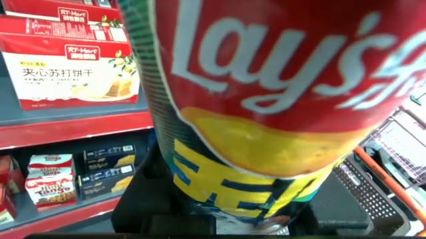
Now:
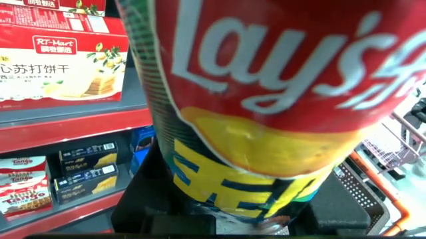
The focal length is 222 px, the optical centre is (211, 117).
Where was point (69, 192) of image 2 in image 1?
[91, 188]
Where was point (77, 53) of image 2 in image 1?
[100, 59]
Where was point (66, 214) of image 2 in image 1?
[88, 209]
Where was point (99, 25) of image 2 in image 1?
[119, 35]
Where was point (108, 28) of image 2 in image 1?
[126, 38]
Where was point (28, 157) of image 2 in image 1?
[58, 154]
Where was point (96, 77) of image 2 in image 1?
[116, 80]
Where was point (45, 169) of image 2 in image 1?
[71, 166]
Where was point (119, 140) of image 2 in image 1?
[137, 143]
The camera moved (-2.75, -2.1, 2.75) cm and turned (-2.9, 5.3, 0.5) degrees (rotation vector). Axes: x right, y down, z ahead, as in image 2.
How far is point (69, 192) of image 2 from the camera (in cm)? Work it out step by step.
In image 1: (91, 188)
Lens distortion: small
Without the rotation = (91, 188) rotated by (2.9, -5.3, -0.5) degrees = (66, 181)
Shift in y = 181 - 192 = -11 px
Pixels from centre = 181 - 117 = 64 px
Depth = (focal length * move down - pixels from centre * move ahead) / shift = (222 * (-2.1) - 64 * 2.75) / (-11) = (-466.2 - 176) / (-11) = -642.2 / (-11) = 58.4 cm
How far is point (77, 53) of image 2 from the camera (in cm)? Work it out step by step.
In image 1: (100, 59)
Lens distortion: small
Without the rotation = (100, 59) rotated by (2.9, -5.3, -0.5) degrees = (70, 44)
Shift in y = 44 - 53 = -9 px, too small to triangulate
Estimated depth ~ 32.4 cm
